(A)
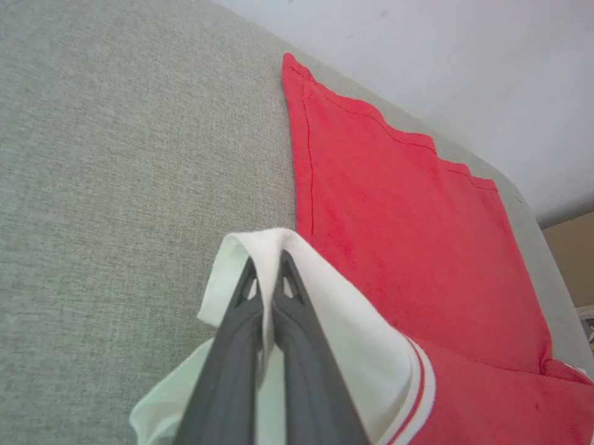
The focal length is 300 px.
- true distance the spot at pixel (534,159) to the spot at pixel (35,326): 38 inches
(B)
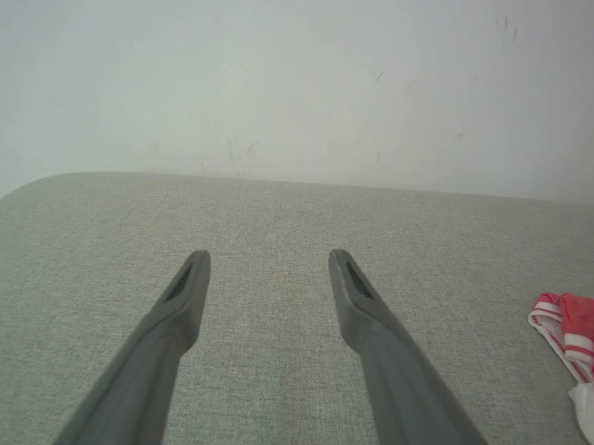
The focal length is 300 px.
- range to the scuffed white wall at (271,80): 19 inches
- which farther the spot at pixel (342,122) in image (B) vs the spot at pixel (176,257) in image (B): The spot at pixel (342,122) in image (B)
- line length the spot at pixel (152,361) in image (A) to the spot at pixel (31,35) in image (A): 7 inches
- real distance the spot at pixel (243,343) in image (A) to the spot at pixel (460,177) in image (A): 15 inches
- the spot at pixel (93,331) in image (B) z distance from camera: 8 inches
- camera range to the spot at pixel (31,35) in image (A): 6 inches
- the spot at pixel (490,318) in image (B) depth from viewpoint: 9 inches
